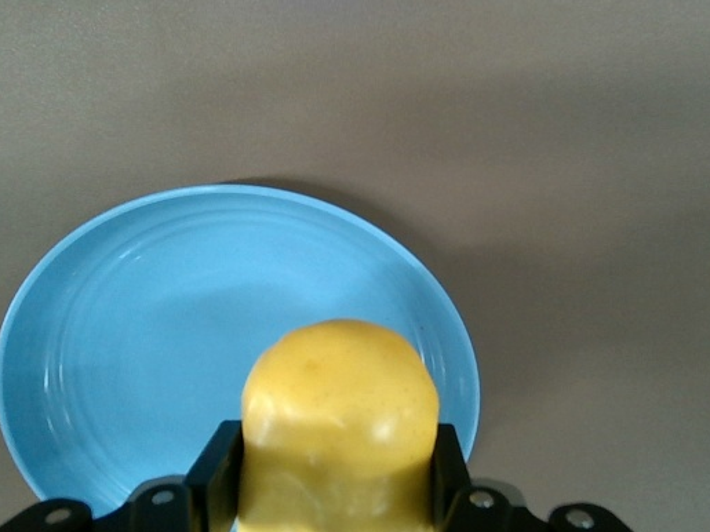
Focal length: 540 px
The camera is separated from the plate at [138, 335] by 0.237 m.
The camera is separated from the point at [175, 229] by 0.215 m.
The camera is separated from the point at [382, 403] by 0.131 m.
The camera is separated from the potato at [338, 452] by 0.129 m.
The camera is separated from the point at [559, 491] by 0.272 m.
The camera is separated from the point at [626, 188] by 0.218 m.
